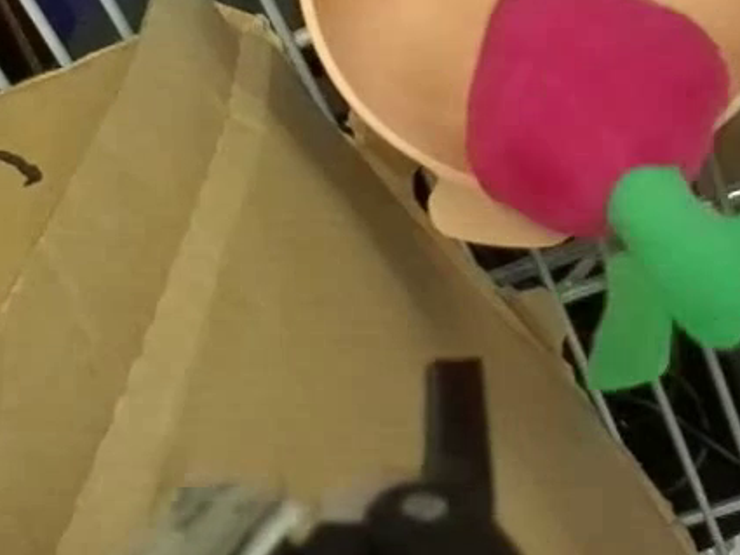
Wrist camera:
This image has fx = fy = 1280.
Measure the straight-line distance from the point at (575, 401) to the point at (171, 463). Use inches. 8.2
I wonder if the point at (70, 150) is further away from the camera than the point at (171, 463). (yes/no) yes
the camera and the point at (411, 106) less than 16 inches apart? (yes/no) yes
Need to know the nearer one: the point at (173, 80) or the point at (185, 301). point at (185, 301)
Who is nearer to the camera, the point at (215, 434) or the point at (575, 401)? point at (215, 434)
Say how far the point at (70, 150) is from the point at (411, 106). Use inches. 3.2
